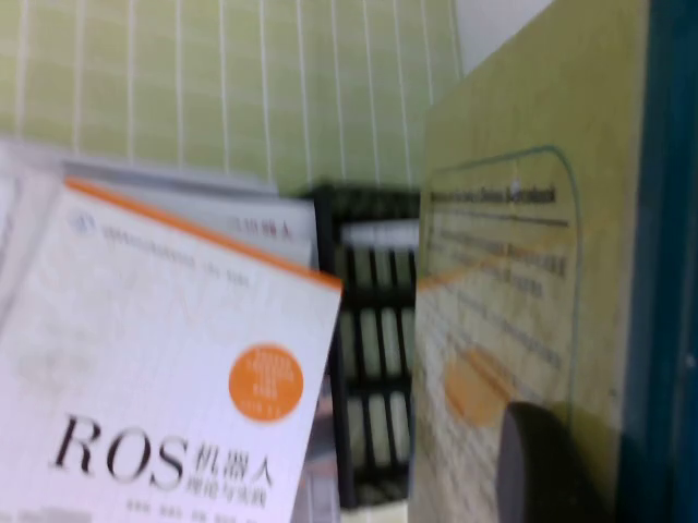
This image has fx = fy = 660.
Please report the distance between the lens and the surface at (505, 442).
In camera coordinates, the surface at (505, 442) has a depth of 0.110 m.

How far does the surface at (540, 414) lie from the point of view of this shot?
The camera is separated from the surface at (540, 414) by 0.106 m.

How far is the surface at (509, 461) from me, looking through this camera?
The distance between the lens and the surface at (509, 461) is 0.102 m.

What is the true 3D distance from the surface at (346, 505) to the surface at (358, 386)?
Straight-line distance, the surface at (346, 505) to the surface at (358, 386): 0.089 m.

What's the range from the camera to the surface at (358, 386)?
The depth of the surface at (358, 386) is 0.525 m.

